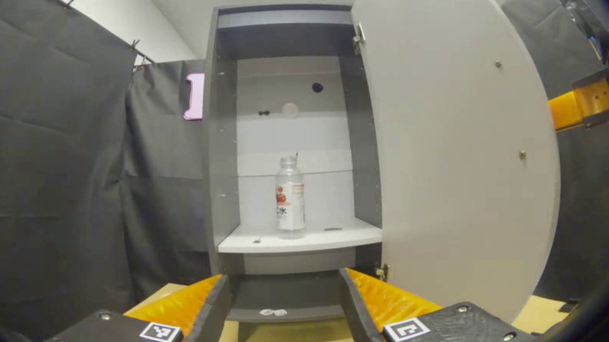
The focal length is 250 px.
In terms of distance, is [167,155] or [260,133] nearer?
[260,133]

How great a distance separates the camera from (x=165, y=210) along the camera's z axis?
1.06 meters

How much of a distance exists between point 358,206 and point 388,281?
0.33 metres

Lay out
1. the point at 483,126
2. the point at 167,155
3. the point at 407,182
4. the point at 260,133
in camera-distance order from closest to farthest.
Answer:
the point at 483,126 < the point at 407,182 < the point at 260,133 < the point at 167,155

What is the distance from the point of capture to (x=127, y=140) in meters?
1.05

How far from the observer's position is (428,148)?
0.32 metres

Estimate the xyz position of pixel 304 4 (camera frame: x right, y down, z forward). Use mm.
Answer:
(15, -479, 495)

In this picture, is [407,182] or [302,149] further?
[302,149]

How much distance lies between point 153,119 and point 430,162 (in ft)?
4.16

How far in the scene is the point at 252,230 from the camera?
0.65 m

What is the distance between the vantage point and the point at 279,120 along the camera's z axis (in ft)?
2.52

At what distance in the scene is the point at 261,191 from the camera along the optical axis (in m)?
0.75

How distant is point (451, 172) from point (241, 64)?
77.5 centimetres

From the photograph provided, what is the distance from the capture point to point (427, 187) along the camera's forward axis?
32.5 centimetres

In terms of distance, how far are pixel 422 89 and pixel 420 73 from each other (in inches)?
1.02

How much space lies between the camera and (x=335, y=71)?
796 mm

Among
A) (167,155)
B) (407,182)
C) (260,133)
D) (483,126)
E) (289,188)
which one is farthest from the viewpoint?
(167,155)

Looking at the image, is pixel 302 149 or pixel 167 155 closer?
pixel 302 149

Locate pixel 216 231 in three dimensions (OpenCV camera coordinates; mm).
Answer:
(-188, 155, 502)

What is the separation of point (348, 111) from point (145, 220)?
109.8cm

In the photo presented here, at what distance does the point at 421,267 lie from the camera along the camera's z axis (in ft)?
1.07

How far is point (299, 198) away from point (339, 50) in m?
0.54

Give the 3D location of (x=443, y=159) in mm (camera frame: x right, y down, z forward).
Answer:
(184, -13, 288)
